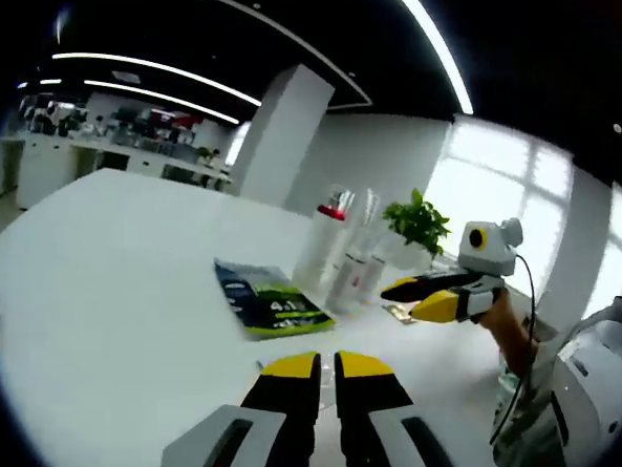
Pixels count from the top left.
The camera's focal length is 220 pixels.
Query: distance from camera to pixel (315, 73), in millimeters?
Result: 2621 mm.
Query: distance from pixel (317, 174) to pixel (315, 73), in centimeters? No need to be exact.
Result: 173 cm.
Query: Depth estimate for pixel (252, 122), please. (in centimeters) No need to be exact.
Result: 300 cm.
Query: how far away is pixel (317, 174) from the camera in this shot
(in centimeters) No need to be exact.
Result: 375 cm.
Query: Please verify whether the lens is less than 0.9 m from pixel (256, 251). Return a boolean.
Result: True
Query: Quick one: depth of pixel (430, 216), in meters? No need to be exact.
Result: 0.98 m.
